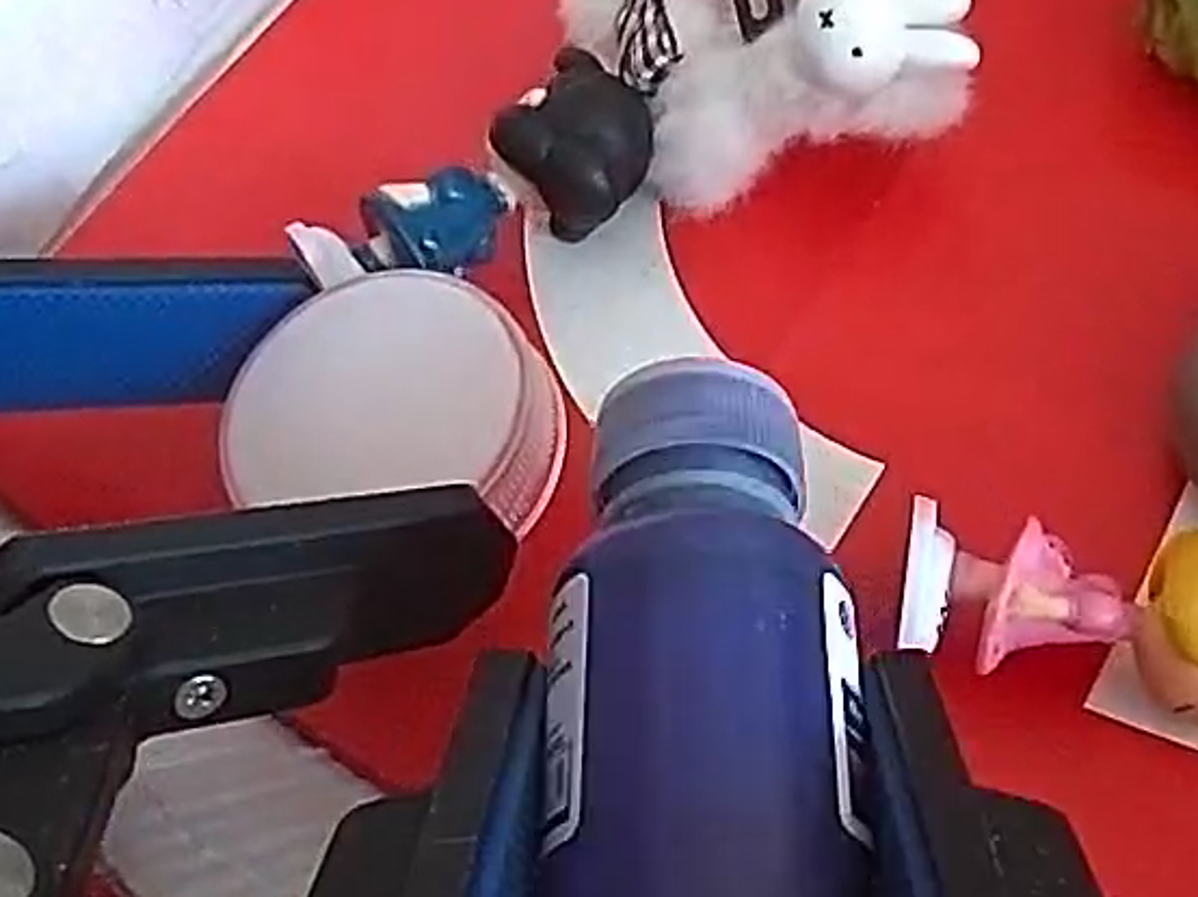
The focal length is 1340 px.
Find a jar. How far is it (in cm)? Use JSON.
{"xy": [392, 392], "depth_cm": 14.7}
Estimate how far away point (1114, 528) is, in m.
0.153
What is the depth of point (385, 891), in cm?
8.7
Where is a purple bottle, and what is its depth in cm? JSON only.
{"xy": [706, 705], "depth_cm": 10.3}
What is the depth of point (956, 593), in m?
0.136
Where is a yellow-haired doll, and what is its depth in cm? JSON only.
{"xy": [1162, 625], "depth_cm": 12.8}
